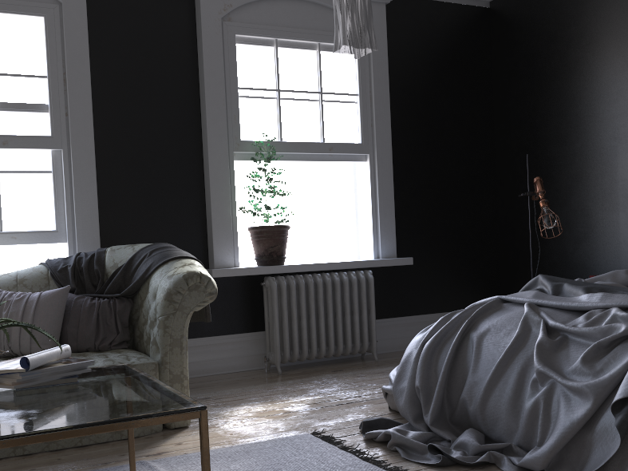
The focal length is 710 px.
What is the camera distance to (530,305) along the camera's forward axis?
3666 mm

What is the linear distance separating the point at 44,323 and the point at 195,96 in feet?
8.25

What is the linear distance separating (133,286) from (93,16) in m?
2.43

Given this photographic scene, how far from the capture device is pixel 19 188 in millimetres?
5346

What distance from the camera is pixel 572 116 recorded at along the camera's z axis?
666cm

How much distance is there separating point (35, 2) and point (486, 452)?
453 centimetres

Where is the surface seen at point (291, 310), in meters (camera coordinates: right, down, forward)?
(-0.19, 0.64, 6.01)

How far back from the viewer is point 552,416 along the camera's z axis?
123 inches

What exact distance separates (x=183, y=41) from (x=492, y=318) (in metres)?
3.66

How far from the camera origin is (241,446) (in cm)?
372

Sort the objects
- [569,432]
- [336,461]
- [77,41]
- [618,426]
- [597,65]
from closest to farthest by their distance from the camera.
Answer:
[618,426]
[569,432]
[336,461]
[77,41]
[597,65]

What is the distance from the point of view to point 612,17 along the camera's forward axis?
626 cm

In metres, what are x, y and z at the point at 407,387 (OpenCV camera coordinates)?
(0.51, 0.83, 3.86)

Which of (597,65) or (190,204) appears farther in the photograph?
(597,65)

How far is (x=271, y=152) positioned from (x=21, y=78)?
208 cm

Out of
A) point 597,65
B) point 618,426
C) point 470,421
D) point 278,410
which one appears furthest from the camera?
point 597,65

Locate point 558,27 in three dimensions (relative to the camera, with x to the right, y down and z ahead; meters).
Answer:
(2.27, -1.93, 6.79)

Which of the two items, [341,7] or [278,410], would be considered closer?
[341,7]

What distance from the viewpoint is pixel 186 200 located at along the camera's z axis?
19.6 ft

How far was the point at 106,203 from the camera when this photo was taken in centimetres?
567

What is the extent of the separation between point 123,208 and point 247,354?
1.65 m

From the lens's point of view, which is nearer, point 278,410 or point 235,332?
point 278,410

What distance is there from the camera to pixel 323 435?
3868mm
